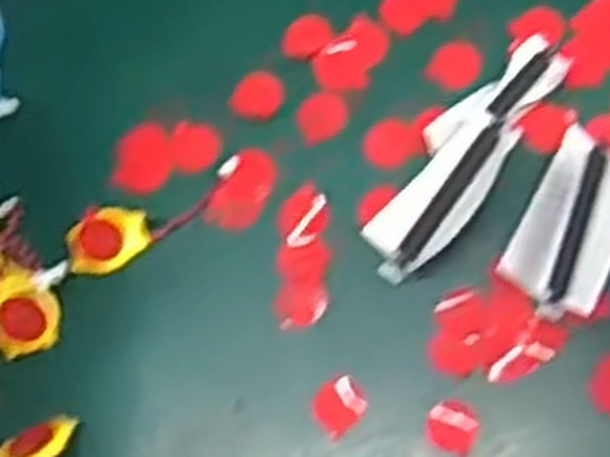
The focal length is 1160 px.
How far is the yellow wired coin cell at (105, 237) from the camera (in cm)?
37.5
